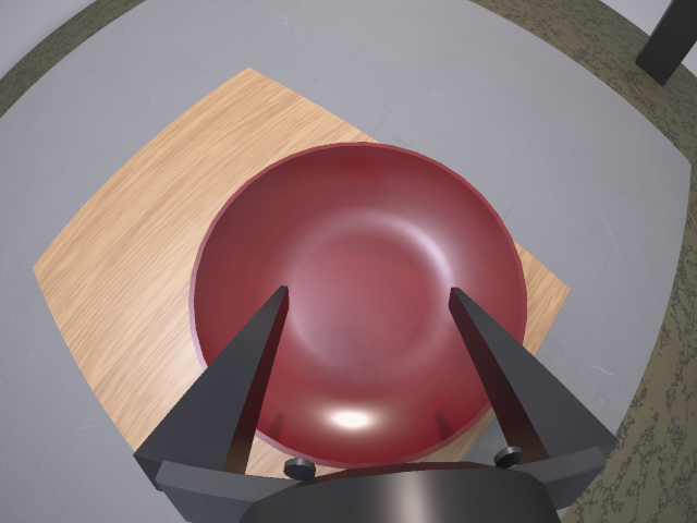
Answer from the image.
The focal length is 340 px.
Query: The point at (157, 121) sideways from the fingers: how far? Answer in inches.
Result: 6.9 to the left
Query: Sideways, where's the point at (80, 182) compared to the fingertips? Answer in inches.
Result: 9.5 to the left
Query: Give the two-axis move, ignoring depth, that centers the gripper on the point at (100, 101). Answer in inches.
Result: 10.6 to the left and 4.8 up
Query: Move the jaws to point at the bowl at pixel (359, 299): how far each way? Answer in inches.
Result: 0.1 to the left and 0.8 down
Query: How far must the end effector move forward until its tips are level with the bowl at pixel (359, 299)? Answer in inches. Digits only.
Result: 1.4
